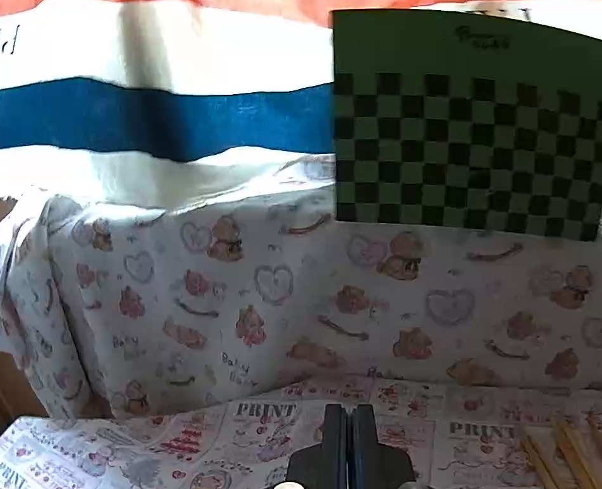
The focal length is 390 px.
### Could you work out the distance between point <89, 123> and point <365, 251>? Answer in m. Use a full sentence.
A straight line from point <89, 123> to point <365, 251> would be 0.243 meters long.

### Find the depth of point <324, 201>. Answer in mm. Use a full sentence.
Point <324, 201> is at a depth of 279 millimeters.

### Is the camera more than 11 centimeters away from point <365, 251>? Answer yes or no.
Yes

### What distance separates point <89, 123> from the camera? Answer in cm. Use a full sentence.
Relative to the camera, point <89, 123> sits at a depth of 27.4 centimeters.

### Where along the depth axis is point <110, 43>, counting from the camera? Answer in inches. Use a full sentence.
From where the picture was taken, point <110, 43> is about 10.6 inches away.

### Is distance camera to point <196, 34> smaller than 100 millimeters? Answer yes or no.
No

